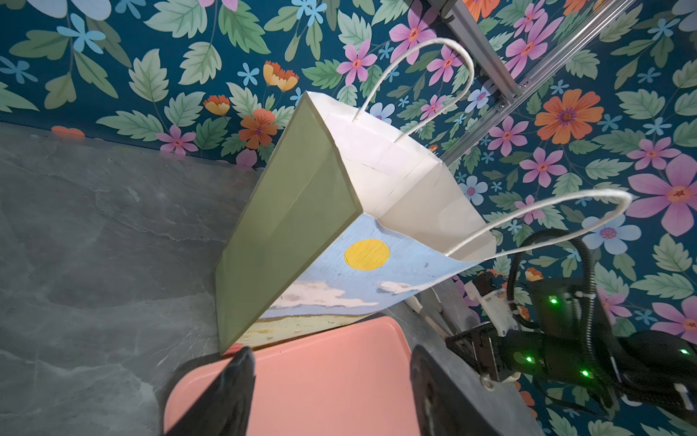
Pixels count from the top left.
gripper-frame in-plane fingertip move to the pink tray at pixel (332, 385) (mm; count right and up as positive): [1, -262]
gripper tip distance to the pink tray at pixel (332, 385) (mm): 302
